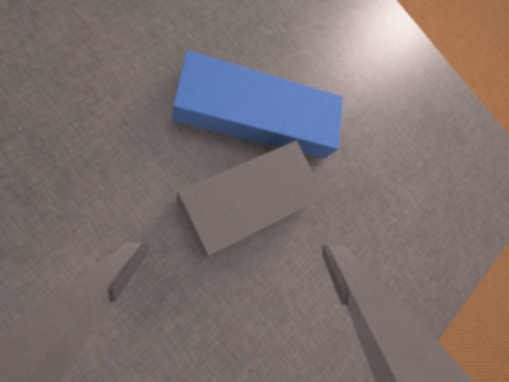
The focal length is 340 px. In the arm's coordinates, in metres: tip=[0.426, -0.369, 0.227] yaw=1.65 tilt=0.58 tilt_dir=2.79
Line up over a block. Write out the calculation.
Block: at (248, 198)
Spot straight below the gripper: (202, 259)
Offset right in the picture ≈ 0.031 m
Offset up in the picture ≈ 0.048 m
Picture right, in the arm's axes = (cos(yaw), sin(yaw)) = (cos(1.65), sin(1.65)) = (-0.079, 0.997)
Picture up, in the arm's axes = (-sin(yaw), cos(yaw)) = (-0.997, -0.079)
Move = offset right · picture right + offset up · picture up = 0.031 · (-0.079, 0.997) + 0.048 · (-0.997, -0.079) = (-0.050, 0.027) m
Target = tip + move = (0.426, -0.369) + (-0.050, 0.027) = (0.376, -0.342) m
Length of the move = √((-0.050)² + 0.027²) = 0.057 m
Lined up before the move (within 0.02 m)? 0.057 ≥ 0.02, so no
